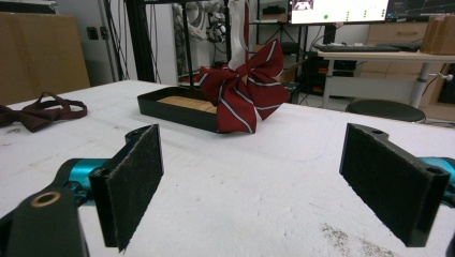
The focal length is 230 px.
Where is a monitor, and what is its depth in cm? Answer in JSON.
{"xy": [310, 12], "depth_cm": 154.0}
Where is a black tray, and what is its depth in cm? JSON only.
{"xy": [197, 119], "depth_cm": 35.2}
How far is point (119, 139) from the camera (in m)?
0.33
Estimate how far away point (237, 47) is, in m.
0.33
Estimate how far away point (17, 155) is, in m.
0.29
